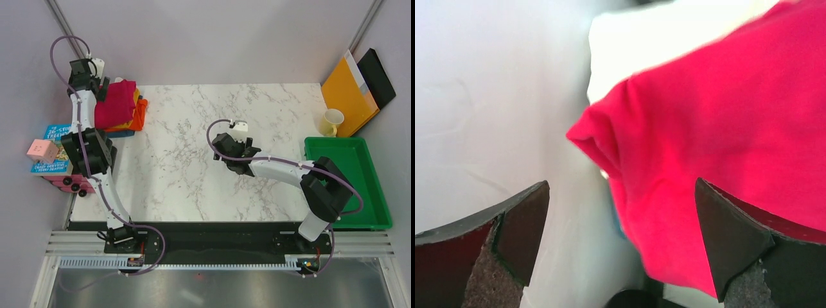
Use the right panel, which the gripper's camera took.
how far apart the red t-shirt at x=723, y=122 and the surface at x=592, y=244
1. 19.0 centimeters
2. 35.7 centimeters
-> 1
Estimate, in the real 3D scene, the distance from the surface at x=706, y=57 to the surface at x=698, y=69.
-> 0.9 centimeters.
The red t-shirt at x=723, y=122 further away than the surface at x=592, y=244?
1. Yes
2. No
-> 2
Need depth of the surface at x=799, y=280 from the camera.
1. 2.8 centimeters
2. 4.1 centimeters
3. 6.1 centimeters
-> 3
